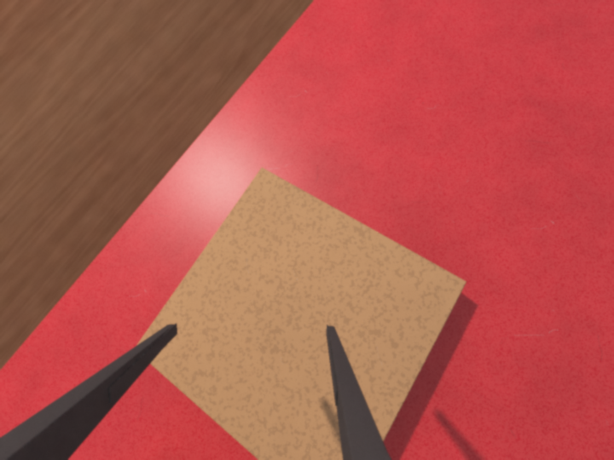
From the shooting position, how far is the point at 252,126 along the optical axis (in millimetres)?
300

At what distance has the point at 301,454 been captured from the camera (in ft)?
0.608

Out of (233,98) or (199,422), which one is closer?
(199,422)

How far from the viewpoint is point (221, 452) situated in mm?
223

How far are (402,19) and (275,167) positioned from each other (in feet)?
0.807

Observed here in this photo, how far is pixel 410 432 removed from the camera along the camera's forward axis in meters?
0.211

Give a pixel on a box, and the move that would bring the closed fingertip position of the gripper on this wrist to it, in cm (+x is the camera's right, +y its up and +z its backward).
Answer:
(283, 313), offset (0.5, -2.5, -9.7)

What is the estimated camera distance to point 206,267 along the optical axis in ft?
0.747

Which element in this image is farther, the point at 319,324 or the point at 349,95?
the point at 349,95

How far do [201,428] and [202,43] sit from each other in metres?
0.674

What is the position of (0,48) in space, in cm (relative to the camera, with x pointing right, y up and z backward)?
(-40.1, 23.7, -33.0)

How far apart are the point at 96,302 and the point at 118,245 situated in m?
0.063

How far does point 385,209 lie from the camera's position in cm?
25.8

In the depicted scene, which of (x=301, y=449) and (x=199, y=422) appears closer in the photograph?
(x=301, y=449)

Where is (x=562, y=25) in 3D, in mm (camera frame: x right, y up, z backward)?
(287, 229, -283)

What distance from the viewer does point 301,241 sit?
22.3cm

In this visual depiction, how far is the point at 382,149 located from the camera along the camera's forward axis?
10.77 inches

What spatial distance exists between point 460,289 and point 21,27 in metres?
0.605
